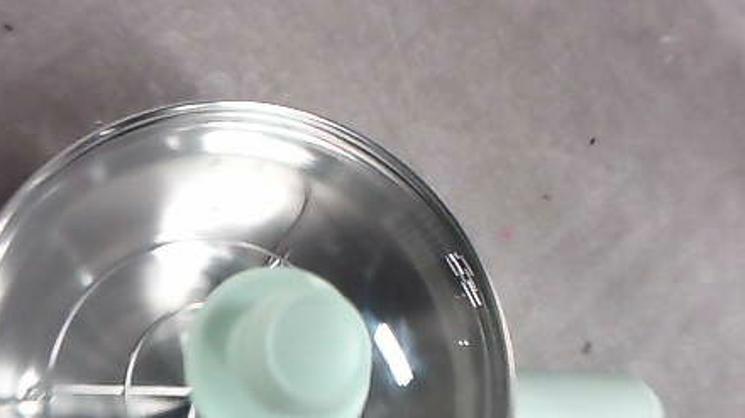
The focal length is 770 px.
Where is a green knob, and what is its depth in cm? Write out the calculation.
Pixel: (276, 363)
Endpoints: (185, 366), (371, 366)
Span in the image = 371 − 185 = 186 px
Real span ≈ 4.4 cm
Depth = focal length × real span / span in the image = 770 × 4.4 / 186 = 18.2 cm
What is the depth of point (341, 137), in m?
0.228
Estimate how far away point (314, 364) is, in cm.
17.0
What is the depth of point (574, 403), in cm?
27.4
